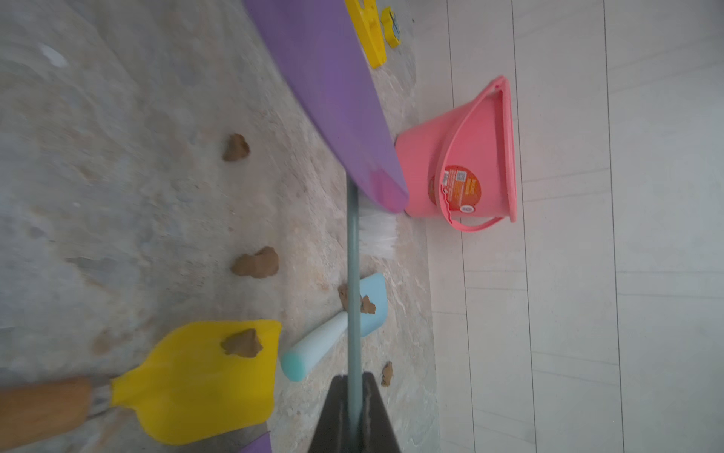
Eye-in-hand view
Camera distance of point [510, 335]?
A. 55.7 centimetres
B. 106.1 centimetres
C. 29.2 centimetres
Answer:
A
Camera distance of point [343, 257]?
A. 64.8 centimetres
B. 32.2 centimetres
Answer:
B
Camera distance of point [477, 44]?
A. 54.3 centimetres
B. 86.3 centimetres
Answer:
A
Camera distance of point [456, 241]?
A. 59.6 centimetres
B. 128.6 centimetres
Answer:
A
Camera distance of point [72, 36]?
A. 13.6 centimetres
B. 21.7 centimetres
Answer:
A
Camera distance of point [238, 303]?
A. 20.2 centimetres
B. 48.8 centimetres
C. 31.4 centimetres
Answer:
A
